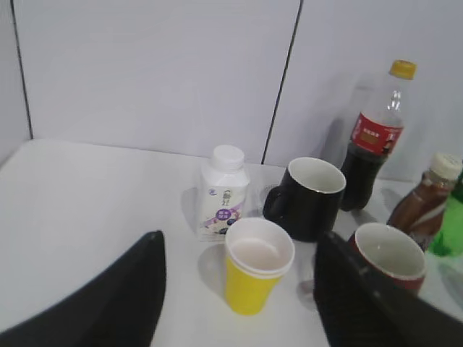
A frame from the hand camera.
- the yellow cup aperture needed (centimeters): 6.5
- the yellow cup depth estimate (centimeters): 33.5
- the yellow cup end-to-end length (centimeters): 9.8
